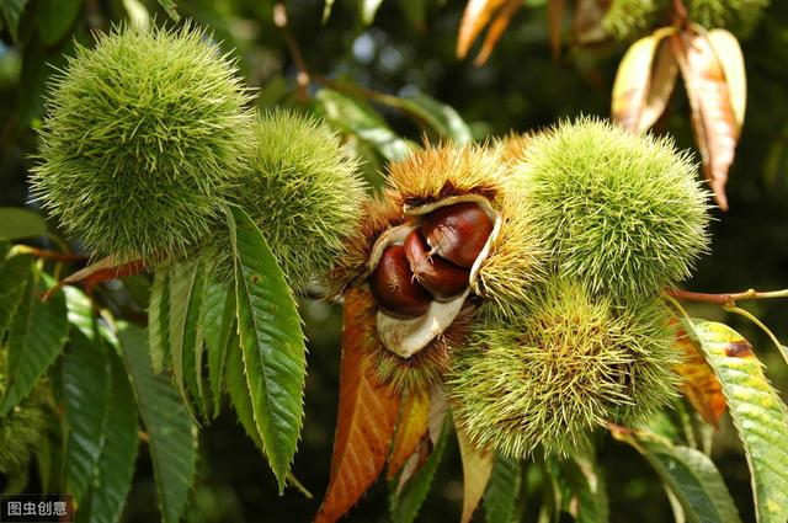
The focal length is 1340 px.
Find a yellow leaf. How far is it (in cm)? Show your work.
Pixel: (708, 107)
Edges: (691, 27), (727, 209)
Span in the image = sqrt((727 - 691)^2 + (209 - 27)^2) = 186 px
Physical span ≈ 7.3 cm
Depth = focal length * physical span / span in the image = 1340 * 7.3 / 186 = 52.6 cm
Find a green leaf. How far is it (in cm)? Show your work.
Pixel: (270, 342)
Edges: (240, 209), (282, 490)
Span in the image = sqrt((282 - 240)^2 + (490 - 209)^2) = 284 px
Physical span ≈ 8.6 cm
Depth = focal length * physical span / span in the image = 1340 * 8.6 / 284 = 40.6 cm
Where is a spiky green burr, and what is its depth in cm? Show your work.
Pixel: (143, 143)
Edges: (96, 254), (192, 27)
Span in the image = sqrt((192 - 96)^2 + (254 - 27)^2) = 246 px
Physical span ≈ 7.5 cm
Depth = focal length * physical span / span in the image = 1340 * 7.5 / 246 = 40.9 cm
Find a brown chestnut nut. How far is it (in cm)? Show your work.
Pixel: (398, 286)
Edges: (383, 251), (411, 316)
Span in the image = sqrt((411 - 383)^2 + (316 - 251)^2) = 71 px
Physical span ≈ 2.4 cm
Depth = focal length * physical span / span in the image = 1340 * 2.4 / 71 = 45.3 cm
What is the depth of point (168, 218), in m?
0.409
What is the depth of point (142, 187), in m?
0.406
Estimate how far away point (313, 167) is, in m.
0.431
